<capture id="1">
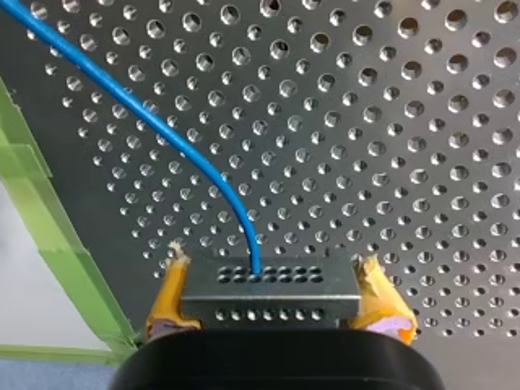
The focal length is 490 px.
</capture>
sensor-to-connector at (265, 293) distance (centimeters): 12
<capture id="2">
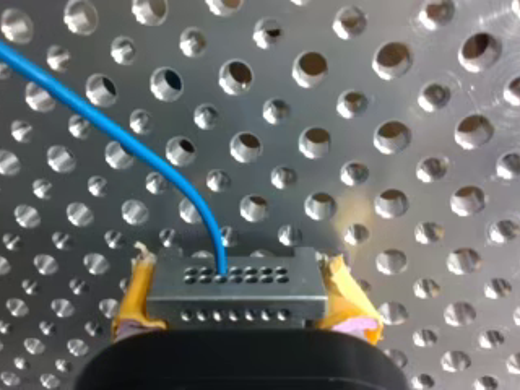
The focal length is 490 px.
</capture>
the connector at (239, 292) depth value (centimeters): 12
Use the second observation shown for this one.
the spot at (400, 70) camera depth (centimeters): 13
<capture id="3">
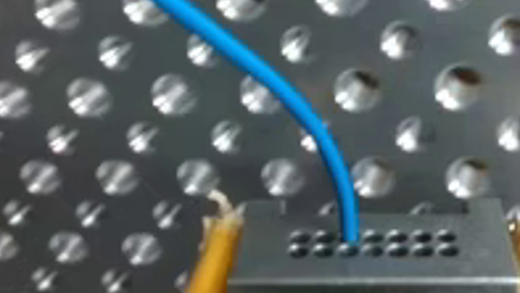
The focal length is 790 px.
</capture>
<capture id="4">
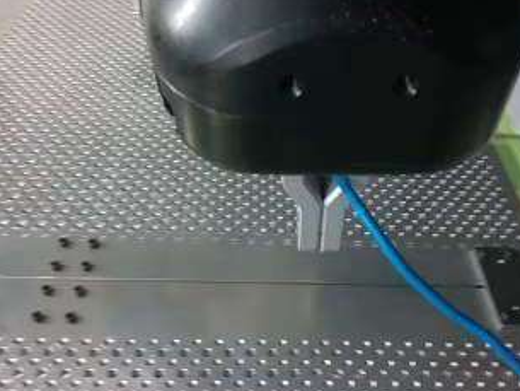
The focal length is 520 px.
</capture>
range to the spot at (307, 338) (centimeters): 49
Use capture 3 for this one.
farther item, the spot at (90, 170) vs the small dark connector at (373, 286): spot at (90, 170)
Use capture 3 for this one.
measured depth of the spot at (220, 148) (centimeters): 17
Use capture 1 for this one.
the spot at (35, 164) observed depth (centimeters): 32
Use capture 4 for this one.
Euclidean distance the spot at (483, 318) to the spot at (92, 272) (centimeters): 40
